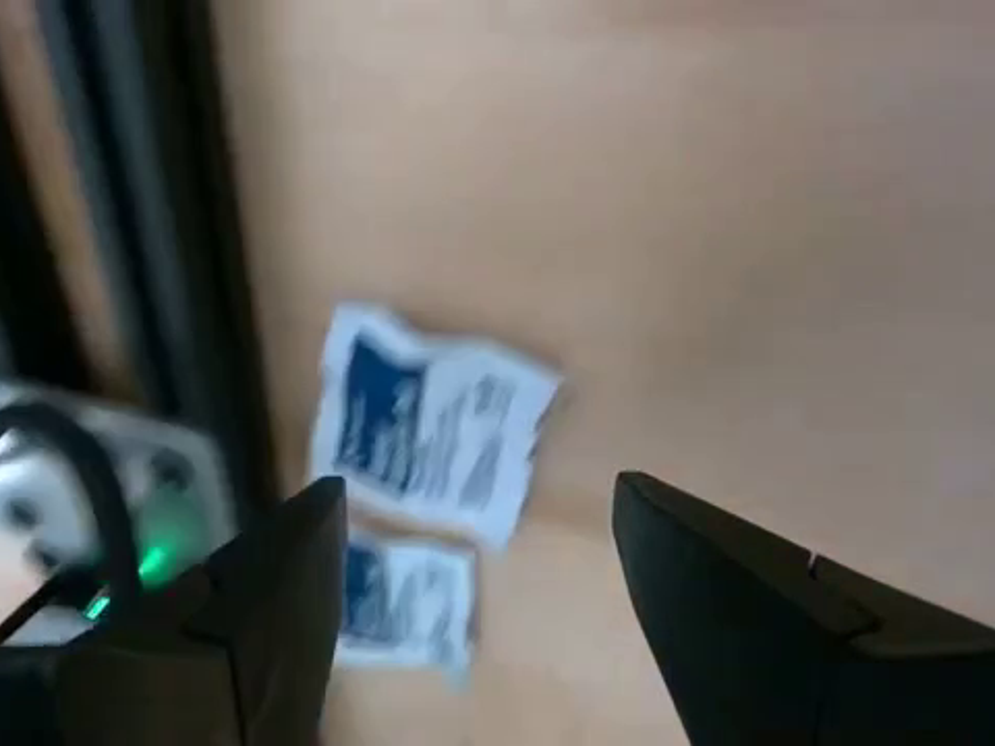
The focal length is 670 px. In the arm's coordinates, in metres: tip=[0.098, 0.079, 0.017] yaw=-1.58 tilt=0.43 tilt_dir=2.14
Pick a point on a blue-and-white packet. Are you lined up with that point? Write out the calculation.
Blue-and-white packet: pixel (434, 400)
Going straight down, the gripper lands at: (513, 415)
Offset right in the picture ~ -0.016 m
Offset up in the picture ~ 0.001 m
Picture right, in the arm's axes = (cos(yaw), sin(yaw)) = (cos(-1.58), sin(-1.58)) = (-0.009, -1.000)
Picture up, in the arm's axes = (-sin(yaw), cos(yaw)) = (1.000, -0.009)
Move = offset right * picture right + offset up * picture up = -0.016 * (-0.009, -1.000) + 0.001 * (1.000, -0.009) = (0.001, 0.016) m
Goal = tip + move = (0.098, 0.079) + (0.001, 0.016) = (0.099, 0.095) m
Length of the move = sqrt(0.001**2 + 0.016**2) = 0.016 m
Lined up (within 0.02 m)? 0.016 < 0.02, so yes
